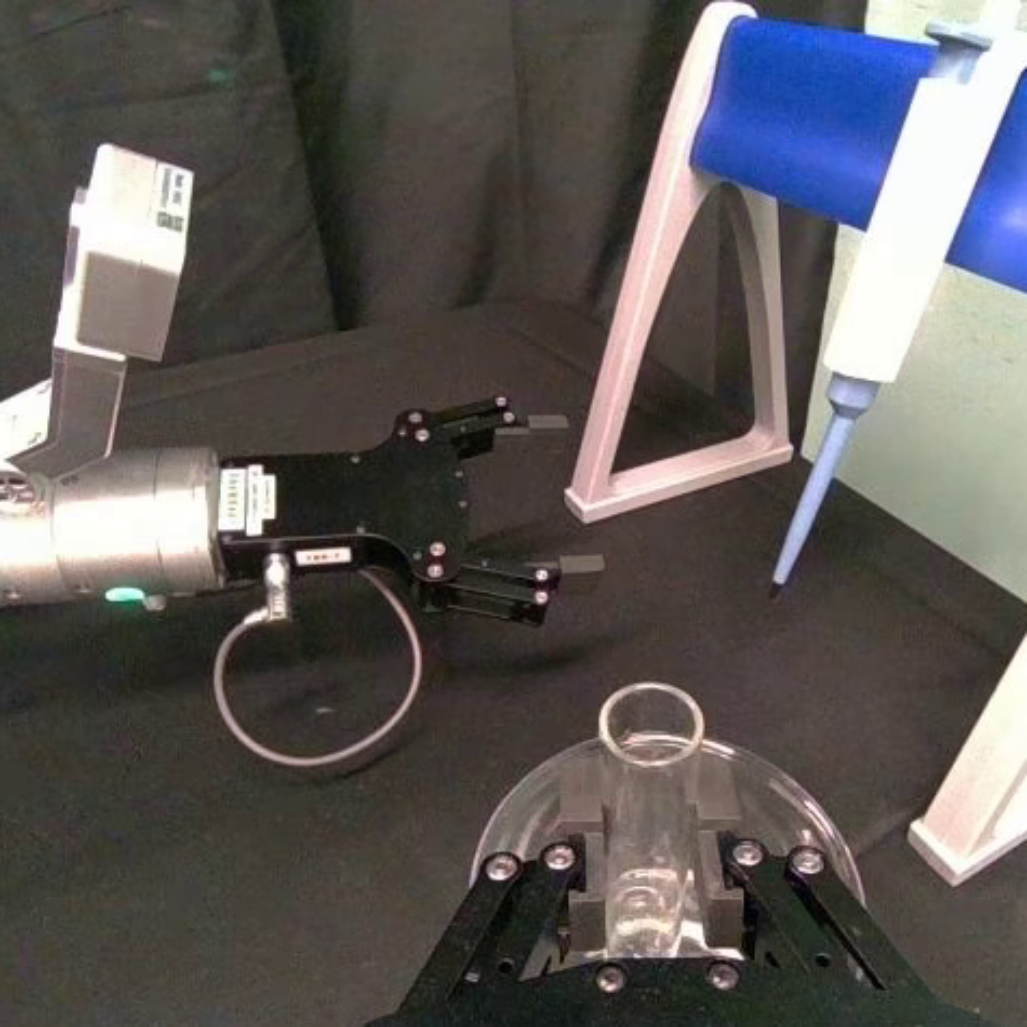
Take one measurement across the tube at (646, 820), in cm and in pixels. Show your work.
True span ≈ 1.6 cm
Endpoints: (606, 820), (692, 820)
Span in the image = 692 - 606 = 86 px
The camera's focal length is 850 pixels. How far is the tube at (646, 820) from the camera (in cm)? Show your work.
Depth = focal length · true span / span in the image = 850 · 1.6 / 86 = 15.8 cm
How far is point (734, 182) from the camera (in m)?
0.41
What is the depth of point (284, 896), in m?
0.33
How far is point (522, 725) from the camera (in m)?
0.40
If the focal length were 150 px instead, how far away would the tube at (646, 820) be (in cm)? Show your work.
Depth = focal length · true span / span in the image = 150 · 1.6 / 86 = 2.8 cm
